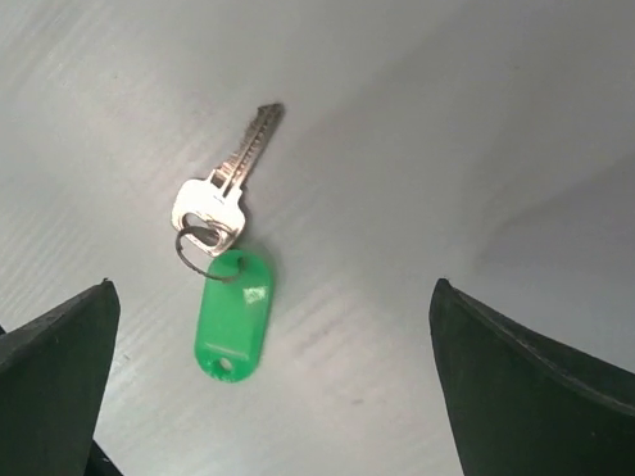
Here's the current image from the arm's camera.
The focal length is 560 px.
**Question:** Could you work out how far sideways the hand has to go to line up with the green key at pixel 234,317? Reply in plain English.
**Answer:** The horizontal offset in the image from the tool tip to the green key at pixel 234,317 is 12 millimetres to the left.

